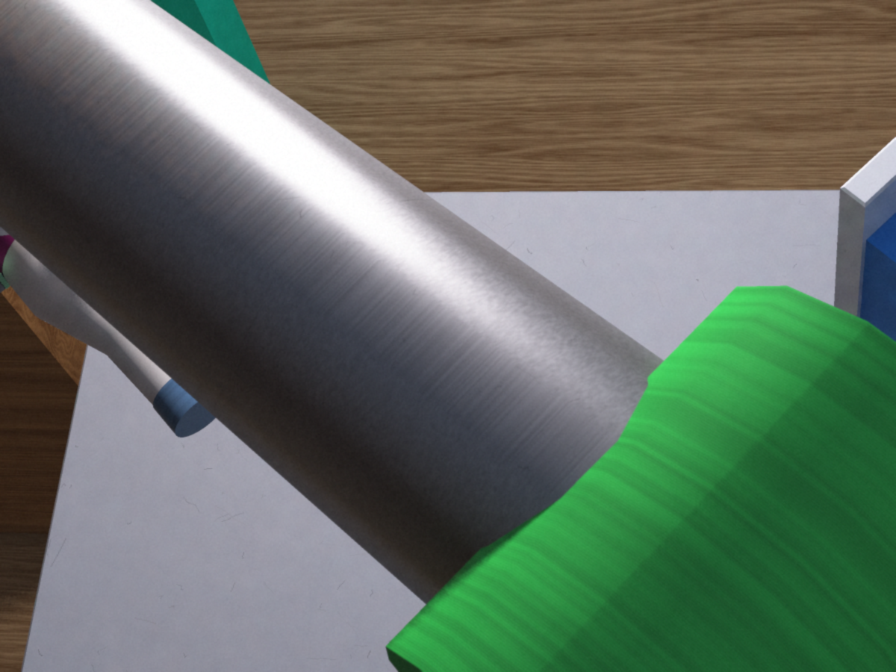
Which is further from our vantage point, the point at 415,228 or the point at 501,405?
the point at 415,228

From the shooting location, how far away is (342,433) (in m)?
0.416

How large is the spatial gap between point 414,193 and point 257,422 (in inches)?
2.82

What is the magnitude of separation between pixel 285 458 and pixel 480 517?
68 millimetres

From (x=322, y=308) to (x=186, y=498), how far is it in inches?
30.30

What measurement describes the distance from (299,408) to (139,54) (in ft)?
0.409

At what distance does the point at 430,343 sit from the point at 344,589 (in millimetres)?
734

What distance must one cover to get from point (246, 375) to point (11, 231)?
0.116 m

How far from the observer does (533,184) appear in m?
1.939

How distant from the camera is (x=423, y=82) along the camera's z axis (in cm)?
202.4

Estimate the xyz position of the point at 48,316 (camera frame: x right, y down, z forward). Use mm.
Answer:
(-186, -9, 834)

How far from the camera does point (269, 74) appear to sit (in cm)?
206.5

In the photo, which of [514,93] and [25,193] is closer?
[25,193]

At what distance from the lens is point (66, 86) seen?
487mm

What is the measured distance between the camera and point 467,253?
1.416ft

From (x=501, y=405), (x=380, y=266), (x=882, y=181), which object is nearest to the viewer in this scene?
(x=501, y=405)

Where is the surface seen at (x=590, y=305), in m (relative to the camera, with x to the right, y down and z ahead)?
(0.094, -0.021, 1.186)

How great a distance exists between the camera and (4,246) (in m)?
0.833

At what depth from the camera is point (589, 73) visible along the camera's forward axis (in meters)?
1.992

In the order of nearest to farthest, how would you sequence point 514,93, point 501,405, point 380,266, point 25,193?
point 501,405
point 380,266
point 25,193
point 514,93

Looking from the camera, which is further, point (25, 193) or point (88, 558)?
point (88, 558)

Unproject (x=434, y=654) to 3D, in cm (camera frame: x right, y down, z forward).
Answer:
(-0.3, 6.4, 36.2)

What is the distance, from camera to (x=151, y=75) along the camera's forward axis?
0.483 metres
